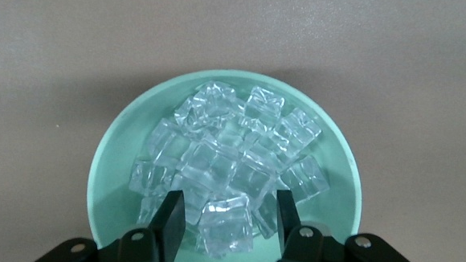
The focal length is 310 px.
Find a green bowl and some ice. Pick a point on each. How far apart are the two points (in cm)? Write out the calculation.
Green bowl: at (113, 206), depth ≈ 16.6 cm
Ice: at (304, 178), depth ≈ 17.4 cm
Difference in the image plane ≈ 10.5 cm
Depth difference = 17.4 − 16.6 = 0.8 cm
Total distance = √(difference in the image plane² + depth difference²) = √(10.5² + 0.8²) = 10.5 cm
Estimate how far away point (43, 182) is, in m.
0.205
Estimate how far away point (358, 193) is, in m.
0.148
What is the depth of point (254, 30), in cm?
19.2
